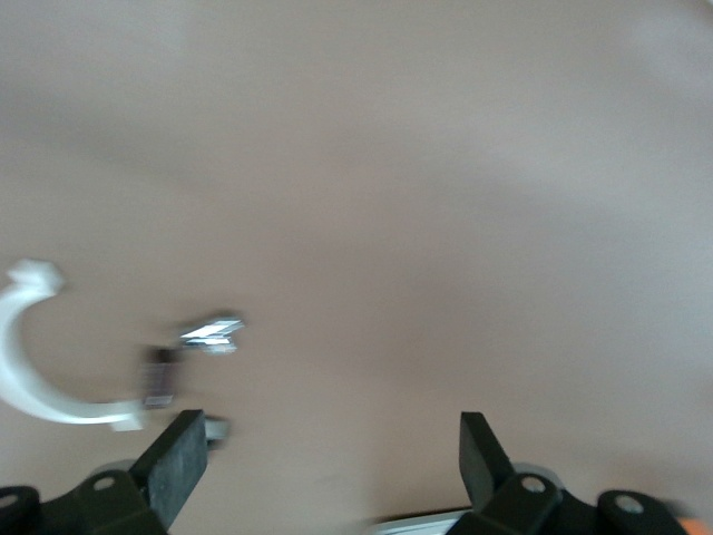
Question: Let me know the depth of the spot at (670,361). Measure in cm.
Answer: 54.8 cm

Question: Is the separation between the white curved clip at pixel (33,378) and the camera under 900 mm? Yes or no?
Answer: Yes

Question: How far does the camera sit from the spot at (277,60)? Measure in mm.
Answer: 358 mm

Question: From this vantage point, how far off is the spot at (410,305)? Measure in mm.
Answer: 468 mm

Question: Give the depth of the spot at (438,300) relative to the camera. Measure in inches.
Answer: 18.5 in

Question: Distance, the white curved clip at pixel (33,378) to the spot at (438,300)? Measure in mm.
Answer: 433 mm

